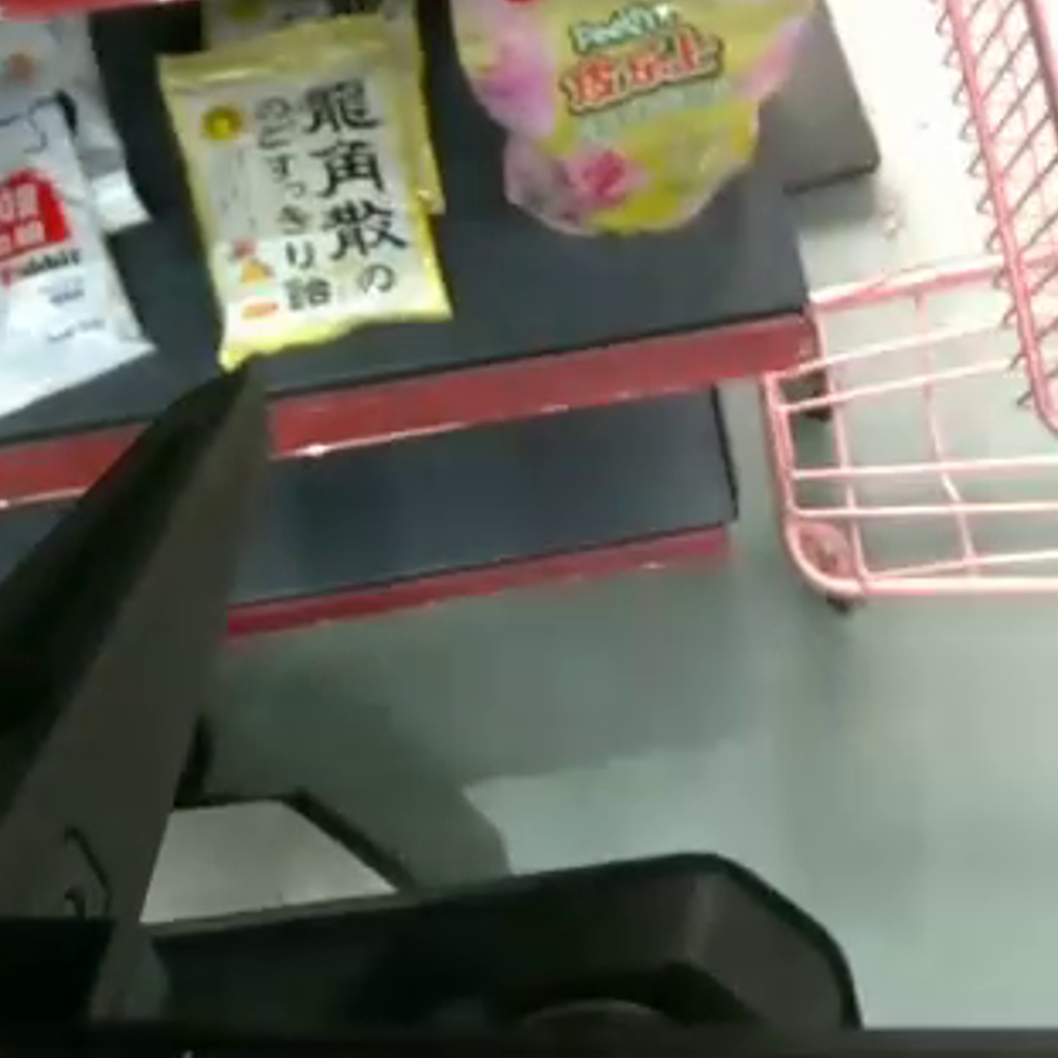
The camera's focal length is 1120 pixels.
> Could you tell me how long the yellow packet at 294,103 is in the real world in cm?
approximately 18.3cm
> Looking at the yellow packet at 294,103, how wide is it in cm?
approximately 12.2cm
> Estimate how far from the lens the yellow packet at 294,103 is. Give it in cm.
approximately 63.7cm
